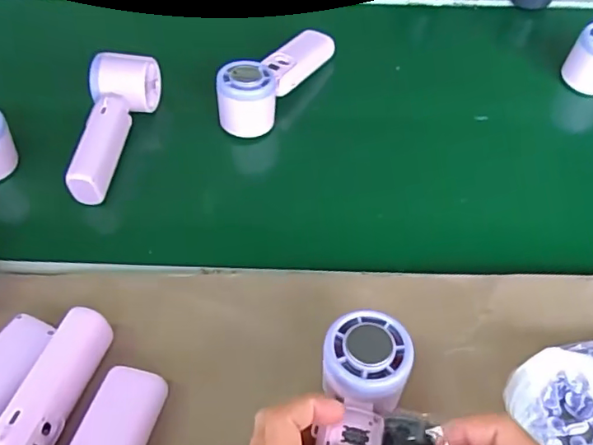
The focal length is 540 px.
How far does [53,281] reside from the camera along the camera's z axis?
1.425 ft

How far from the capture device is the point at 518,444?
282 mm

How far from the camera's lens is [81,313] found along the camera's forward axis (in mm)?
372

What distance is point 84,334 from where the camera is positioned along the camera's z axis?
1.208ft

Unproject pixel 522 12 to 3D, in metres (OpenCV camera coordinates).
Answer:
(0.285, -0.264, 0.679)

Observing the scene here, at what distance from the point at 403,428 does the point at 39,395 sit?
0.22m

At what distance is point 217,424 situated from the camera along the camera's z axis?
0.36m

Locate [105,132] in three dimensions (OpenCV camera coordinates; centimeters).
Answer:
(-17.3, -8.2, 49.5)

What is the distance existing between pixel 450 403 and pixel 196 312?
7.56 inches

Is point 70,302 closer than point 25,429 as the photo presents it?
No

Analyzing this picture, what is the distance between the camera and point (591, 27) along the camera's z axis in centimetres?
55.5

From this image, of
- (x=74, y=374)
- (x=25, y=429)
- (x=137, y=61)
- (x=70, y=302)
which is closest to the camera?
(x=25, y=429)

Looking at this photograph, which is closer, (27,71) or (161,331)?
(161,331)

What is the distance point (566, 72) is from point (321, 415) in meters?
0.47

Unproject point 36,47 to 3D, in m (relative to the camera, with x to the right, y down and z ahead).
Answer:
(-0.359, -0.242, 0.759)

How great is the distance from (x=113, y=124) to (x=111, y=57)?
2.91 inches

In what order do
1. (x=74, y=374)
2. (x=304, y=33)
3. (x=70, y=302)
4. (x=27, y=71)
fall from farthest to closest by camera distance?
1. (x=27, y=71)
2. (x=304, y=33)
3. (x=70, y=302)
4. (x=74, y=374)

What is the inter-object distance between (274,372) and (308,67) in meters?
0.33

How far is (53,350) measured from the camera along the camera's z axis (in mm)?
354

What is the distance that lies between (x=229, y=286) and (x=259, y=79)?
20.7cm

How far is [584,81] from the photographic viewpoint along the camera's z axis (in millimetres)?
564

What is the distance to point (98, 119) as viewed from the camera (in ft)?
1.63

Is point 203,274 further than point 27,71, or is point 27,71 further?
point 27,71
